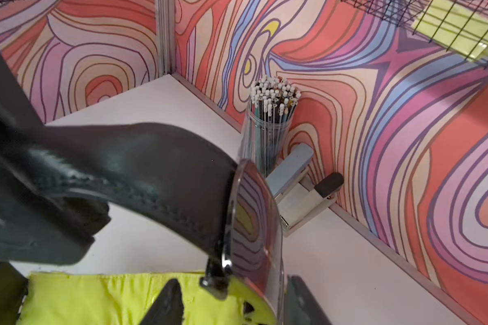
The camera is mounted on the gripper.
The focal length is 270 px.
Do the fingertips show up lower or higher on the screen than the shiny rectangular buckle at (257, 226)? Lower
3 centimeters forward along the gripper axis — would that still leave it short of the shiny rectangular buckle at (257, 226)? No
